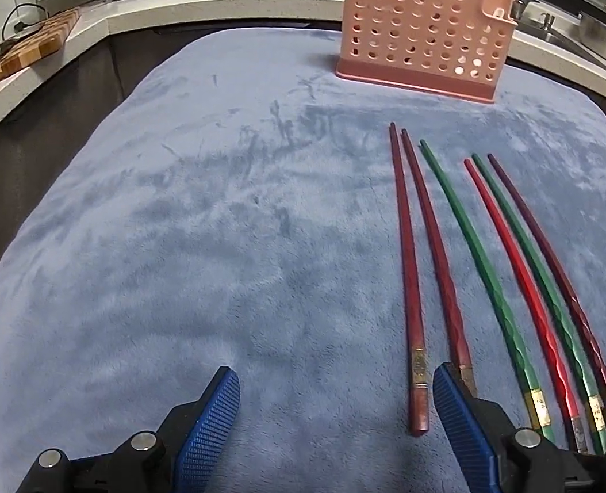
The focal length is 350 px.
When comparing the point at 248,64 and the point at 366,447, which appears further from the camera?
the point at 248,64

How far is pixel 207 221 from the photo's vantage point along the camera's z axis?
0.200 meters

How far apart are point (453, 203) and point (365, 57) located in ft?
0.695

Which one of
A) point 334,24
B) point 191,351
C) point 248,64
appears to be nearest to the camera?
point 191,351

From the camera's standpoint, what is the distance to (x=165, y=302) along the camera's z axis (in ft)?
0.535

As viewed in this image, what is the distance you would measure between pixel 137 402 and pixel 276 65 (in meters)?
0.370

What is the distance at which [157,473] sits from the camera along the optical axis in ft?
0.209

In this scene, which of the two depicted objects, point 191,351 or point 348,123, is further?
point 348,123

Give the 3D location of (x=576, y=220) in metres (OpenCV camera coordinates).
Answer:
(0.208, -0.025, 0.212)

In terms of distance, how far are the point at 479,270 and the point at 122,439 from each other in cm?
20.0

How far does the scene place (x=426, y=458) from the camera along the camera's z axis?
0.391 ft

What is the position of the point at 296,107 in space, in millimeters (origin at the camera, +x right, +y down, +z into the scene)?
(-7, -123, 296)

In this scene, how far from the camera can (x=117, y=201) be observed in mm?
212

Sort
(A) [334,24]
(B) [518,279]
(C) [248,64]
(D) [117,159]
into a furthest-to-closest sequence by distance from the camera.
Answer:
(A) [334,24] → (C) [248,64] → (D) [117,159] → (B) [518,279]

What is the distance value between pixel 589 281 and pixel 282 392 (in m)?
0.205

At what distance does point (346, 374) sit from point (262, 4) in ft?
1.895

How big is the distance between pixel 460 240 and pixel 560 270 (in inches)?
2.78

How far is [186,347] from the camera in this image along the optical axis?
0.149 m

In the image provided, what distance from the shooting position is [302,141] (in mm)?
258

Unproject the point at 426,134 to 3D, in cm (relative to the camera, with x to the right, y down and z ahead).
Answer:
(10.2, -9.6, 27.3)

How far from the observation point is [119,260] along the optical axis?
0.178m

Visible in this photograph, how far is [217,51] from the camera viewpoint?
42.1 centimetres
